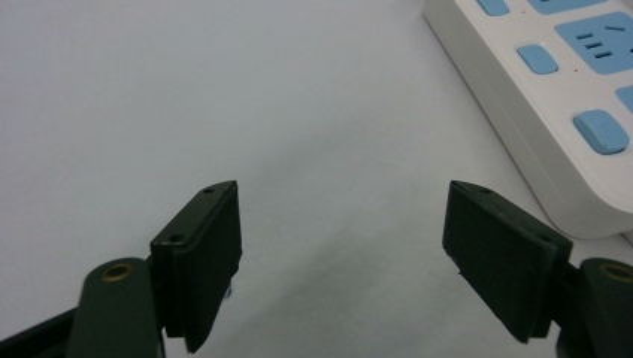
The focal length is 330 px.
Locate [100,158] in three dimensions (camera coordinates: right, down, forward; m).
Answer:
(-0.114, -0.011, 0.170)

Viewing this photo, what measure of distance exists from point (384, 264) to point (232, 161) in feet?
0.288

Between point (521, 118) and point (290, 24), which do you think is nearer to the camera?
point (521, 118)

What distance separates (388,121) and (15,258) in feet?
0.612

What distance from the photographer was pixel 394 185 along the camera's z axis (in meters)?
0.148

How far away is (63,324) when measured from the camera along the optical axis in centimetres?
6.0

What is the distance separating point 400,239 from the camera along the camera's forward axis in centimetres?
13.5

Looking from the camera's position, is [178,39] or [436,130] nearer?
[436,130]

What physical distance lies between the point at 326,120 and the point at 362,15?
0.088 meters

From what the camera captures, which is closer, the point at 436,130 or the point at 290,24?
the point at 436,130

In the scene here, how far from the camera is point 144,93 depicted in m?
0.192

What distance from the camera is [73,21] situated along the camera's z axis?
23.5cm

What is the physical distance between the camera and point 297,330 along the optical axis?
12.2 centimetres

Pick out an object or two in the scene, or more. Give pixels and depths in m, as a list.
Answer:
- white tabletop [187,90]: 0.190 m

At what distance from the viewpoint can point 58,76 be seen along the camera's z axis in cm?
20.6

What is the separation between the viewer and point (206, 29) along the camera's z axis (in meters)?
0.217

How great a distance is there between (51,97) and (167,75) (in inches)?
2.86

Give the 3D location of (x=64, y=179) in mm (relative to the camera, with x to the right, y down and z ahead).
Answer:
(-130, 0, 166)
